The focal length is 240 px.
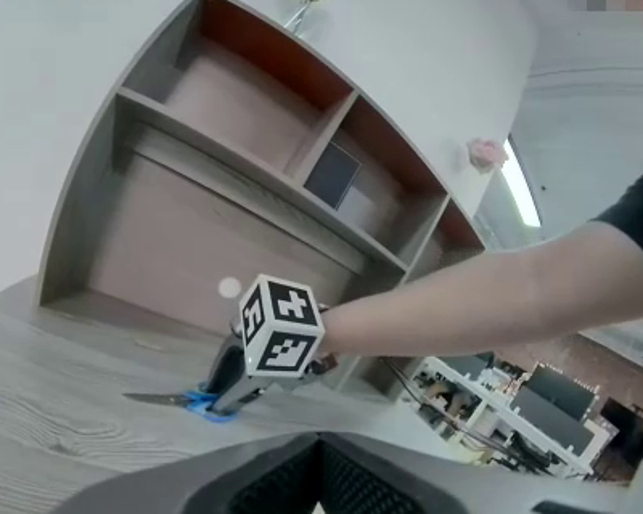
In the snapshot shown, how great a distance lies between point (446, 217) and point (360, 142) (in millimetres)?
278

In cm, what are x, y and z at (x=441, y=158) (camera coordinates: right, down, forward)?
(33.2, -28.9, 65.6)

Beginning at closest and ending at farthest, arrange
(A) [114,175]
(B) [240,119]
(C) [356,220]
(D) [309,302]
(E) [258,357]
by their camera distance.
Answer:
(E) [258,357]
(D) [309,302]
(A) [114,175]
(B) [240,119]
(C) [356,220]

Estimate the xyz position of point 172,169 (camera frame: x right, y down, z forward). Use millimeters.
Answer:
(-245, -158, 377)

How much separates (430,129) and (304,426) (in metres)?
0.753

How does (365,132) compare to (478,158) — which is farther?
(478,158)

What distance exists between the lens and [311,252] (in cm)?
52.1

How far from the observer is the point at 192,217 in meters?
0.407

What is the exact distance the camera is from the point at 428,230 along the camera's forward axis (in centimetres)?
49.3

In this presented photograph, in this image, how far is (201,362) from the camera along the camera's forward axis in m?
0.332

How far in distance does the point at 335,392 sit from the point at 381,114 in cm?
54.6

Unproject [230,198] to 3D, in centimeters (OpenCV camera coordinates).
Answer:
(-15.7, -10.8, 42.1)

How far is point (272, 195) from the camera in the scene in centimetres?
44.2

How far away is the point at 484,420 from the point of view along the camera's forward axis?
1629mm

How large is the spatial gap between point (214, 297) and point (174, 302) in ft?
0.256

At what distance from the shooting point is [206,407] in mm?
237

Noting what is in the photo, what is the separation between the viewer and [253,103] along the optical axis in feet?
1.376

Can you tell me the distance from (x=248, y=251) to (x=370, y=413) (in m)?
0.435

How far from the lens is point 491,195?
262.5cm

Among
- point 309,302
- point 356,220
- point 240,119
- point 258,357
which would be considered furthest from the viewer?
point 356,220

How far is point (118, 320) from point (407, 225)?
1.947 ft

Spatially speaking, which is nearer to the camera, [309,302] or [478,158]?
[309,302]

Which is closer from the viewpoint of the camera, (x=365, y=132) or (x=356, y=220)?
(x=365, y=132)
